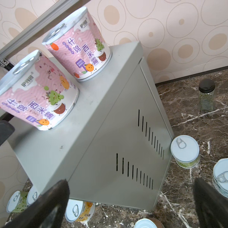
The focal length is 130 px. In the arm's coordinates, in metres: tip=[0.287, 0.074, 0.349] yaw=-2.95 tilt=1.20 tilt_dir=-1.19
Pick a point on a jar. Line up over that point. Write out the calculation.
Jar: pixel (206, 94)
Spot straight below the gripper: (186, 213)
Gap right in the picture ≈ 0.141 m
Gap up in the picture ≈ 0.266 m
Picture right, in the arm's axes = (cos(yaw), sin(yaw)) = (cos(-2.95), sin(-2.95)) = (-0.982, -0.190)
Picture up, in the arm's axes = (-sin(yaw), cos(yaw)) = (0.190, -0.982)
Move = gap right × picture right + gap up × picture up = 0.141 × (-0.982, -0.190) + 0.266 × (0.190, -0.982) = (-0.088, -0.288) m
Goal = tip + move = (0.287, 0.074) + (-0.088, -0.288) = (0.199, -0.214) m
Distance to move = √((-0.088)² + (-0.288)²) = 0.301 m
Lined up before moving (within 0.02 m)? 0.301 ≥ 0.02, so no
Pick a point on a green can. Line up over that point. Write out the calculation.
Green can: pixel (185, 151)
Spot straight below the gripper: (186, 213)
Gap right in the picture ≈ 0.038 m
Gap up in the picture ≈ 0.127 m
Picture right, in the arm's axes = (cos(yaw), sin(yaw)) = (cos(-2.95), sin(-2.95)) = (-0.982, -0.190)
Picture up, in the arm's axes = (-sin(yaw), cos(yaw)) = (0.190, -0.982)
Move = gap right × picture right + gap up × picture up = 0.038 × (-0.982, -0.190) + 0.127 × (0.190, -0.982) = (-0.013, -0.132) m
Goal = tip + move = (0.287, 0.074) + (-0.013, -0.132) = (0.274, -0.058) m
Distance to move = √((-0.013)² + (-0.132)²) = 0.133 m
Lined up before moving (within 0.02 m)? 0.133 ≥ 0.02, so no
